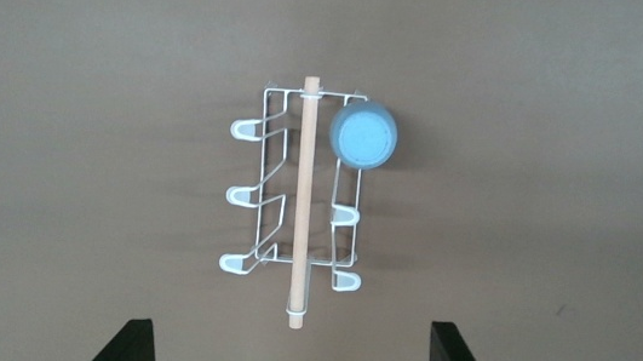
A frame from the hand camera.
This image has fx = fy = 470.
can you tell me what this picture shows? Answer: a white wire rack with a wooden bar down the middle and a blue cup on one of its prongs sits on a plain grey-brown surface, with two dark gripper tips at the bottom edge.
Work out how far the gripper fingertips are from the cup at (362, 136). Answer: 312mm
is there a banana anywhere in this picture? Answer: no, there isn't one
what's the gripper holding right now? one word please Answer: nothing
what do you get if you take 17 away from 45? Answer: 45 minus 17 is 28.
